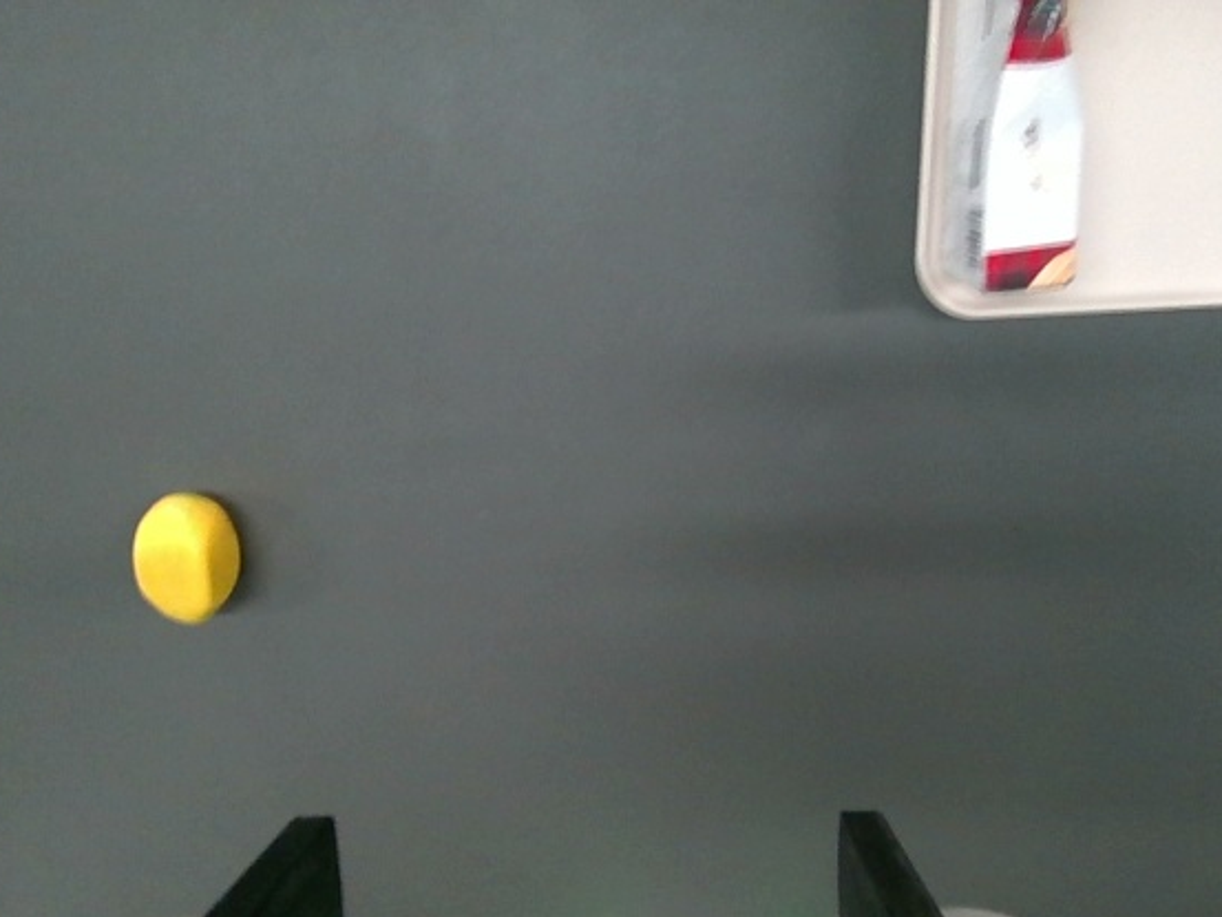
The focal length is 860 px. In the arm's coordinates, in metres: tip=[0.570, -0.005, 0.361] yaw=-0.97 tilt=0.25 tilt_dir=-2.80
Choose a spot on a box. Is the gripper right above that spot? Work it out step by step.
Box: at (1033, 157)
Spot straight below the gripper: (661, 374)
Offset right in the picture ~ 0.194 m
Offset up in the picture ~ 0.119 m
Picture right, in the arm's axes = (cos(yaw), sin(yaw)) = (cos(-0.97), sin(-0.97)) = (0.565, -0.825)
Picture up, in the arm's axes = (-sin(yaw), cos(yaw)) = (0.825, 0.565)
Move = offset right * picture right + offset up * picture up = 0.194 * (0.565, -0.825) + 0.119 * (0.825, 0.565) = (0.208, -0.093) m
Goal = tip + move = (0.570, -0.005) + (0.208, -0.093) = (0.778, -0.098) m
Distance to move = sqrt(0.208**2 + (-0.093)**2) = 0.228 m
Lined up (within 0.02 m)? 0.228 >= 0.02, so no
